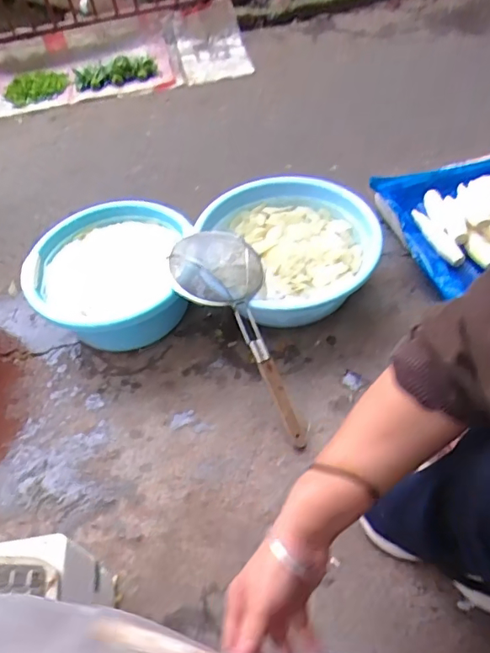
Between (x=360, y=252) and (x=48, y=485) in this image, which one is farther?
(x=360, y=252)

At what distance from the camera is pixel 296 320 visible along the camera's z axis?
3.339 feet

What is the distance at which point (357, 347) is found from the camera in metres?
1.03

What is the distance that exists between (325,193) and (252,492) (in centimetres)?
68.3

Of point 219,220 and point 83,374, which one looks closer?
point 83,374

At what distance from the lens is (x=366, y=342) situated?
1.04 m

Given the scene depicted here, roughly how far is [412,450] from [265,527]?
1.633 ft

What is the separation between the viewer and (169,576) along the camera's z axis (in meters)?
0.79

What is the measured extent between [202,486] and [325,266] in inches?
20.11

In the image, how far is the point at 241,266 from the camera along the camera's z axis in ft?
3.51

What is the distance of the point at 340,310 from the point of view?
42.71 inches

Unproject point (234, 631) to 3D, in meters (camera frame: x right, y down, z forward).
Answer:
(-0.008, 0.245, 0.403)

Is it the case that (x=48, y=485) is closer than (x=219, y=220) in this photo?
Yes

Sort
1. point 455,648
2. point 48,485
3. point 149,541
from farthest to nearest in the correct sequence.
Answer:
point 48,485 → point 149,541 → point 455,648

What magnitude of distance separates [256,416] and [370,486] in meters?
0.57

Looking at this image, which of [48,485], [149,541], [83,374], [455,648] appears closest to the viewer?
[455,648]

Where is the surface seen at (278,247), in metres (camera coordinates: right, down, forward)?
(0.071, -0.167, 1.063)

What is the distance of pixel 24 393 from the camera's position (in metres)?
1.02

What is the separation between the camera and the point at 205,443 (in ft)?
3.03

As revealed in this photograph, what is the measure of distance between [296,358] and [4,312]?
0.70 meters

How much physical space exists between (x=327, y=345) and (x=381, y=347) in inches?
4.34

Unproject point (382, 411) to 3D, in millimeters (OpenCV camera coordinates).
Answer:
(110, 68, 399)

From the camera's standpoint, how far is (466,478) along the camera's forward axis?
0.41m
